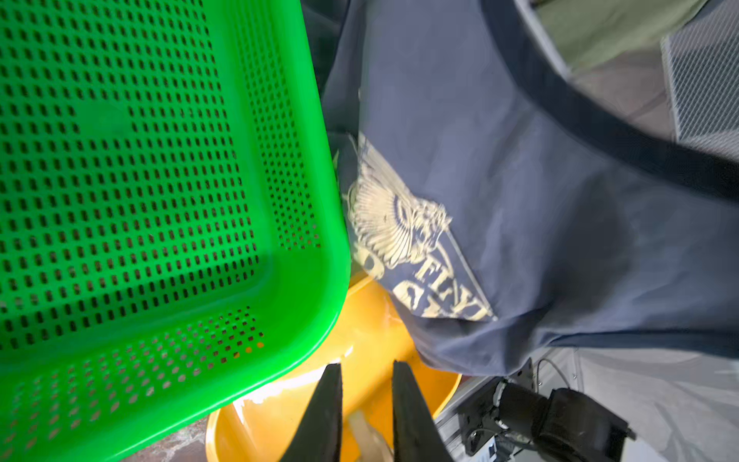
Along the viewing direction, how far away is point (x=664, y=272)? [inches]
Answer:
5
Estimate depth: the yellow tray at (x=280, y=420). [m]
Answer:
0.25
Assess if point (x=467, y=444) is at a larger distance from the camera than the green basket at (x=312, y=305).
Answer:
yep
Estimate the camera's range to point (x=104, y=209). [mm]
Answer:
190
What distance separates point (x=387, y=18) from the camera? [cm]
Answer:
15
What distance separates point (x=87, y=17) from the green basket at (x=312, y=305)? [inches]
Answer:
10
